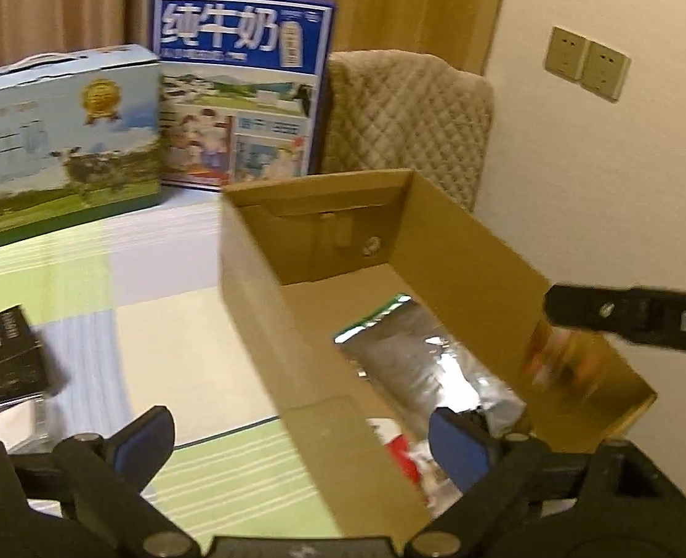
1. In this picture, how far from the camera is the point at column 297, row 201?
approx. 438 mm
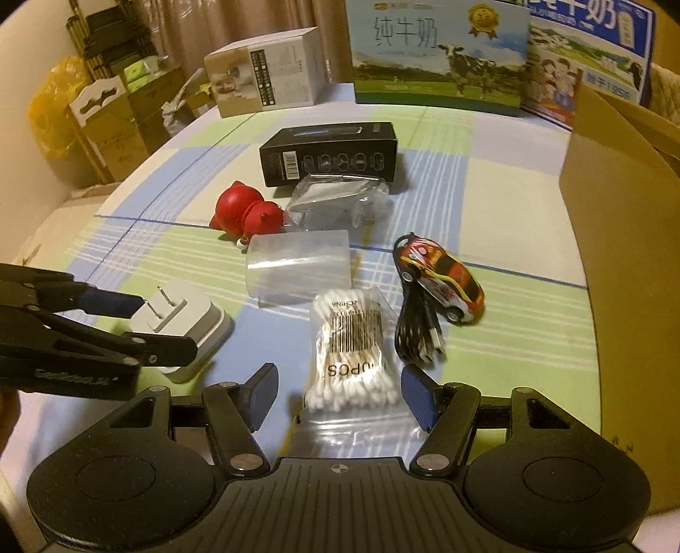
2. In this picture, how far from the camera is the point at column 500, row 242?
approx. 245 mm
